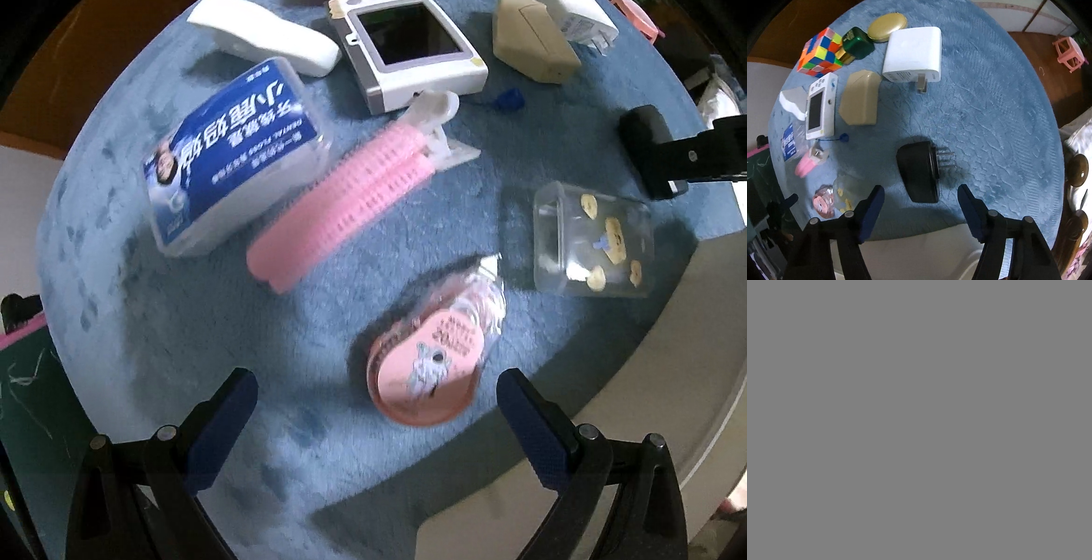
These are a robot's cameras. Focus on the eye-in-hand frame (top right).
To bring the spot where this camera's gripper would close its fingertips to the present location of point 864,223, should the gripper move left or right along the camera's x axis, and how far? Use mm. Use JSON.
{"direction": "left", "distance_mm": 33}

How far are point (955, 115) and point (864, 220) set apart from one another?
4.53 inches

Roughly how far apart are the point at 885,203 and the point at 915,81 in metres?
0.138

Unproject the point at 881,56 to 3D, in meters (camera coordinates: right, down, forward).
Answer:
(-0.042, -0.107, 0.122)

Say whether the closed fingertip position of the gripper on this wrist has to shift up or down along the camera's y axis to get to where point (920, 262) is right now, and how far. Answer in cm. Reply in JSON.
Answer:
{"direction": "down", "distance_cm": 6.8}

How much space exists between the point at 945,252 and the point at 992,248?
69mm

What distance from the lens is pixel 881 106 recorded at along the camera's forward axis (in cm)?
13.0

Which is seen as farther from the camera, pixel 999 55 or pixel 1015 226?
pixel 999 55

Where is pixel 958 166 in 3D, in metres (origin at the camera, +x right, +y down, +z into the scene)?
(0.040, 0.018, 0.127)

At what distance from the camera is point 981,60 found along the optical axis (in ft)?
0.349

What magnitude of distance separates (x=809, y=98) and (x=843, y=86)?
0.198ft

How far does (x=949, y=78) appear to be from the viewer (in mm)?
115

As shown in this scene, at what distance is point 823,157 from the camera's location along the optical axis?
147 mm

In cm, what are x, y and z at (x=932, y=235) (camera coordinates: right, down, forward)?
(1.8, 10.1, 13.0)

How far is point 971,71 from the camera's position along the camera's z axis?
0.363 feet

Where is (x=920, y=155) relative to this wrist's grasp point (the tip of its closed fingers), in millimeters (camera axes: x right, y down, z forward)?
(1, -31, -19)

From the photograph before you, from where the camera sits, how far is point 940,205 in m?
0.135

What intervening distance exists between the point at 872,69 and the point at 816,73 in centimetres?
10.0

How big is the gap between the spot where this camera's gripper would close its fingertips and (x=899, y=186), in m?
0.022

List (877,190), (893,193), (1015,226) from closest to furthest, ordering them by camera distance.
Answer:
1. (1015,226)
2. (877,190)
3. (893,193)

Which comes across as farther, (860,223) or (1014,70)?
(1014,70)

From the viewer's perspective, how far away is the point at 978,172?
124 millimetres

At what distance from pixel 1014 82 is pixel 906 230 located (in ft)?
0.721

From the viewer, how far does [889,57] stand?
0.309 feet

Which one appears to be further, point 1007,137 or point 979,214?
point 1007,137

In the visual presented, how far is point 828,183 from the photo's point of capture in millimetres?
156

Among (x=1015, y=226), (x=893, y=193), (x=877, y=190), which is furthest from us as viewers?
(x=893, y=193)
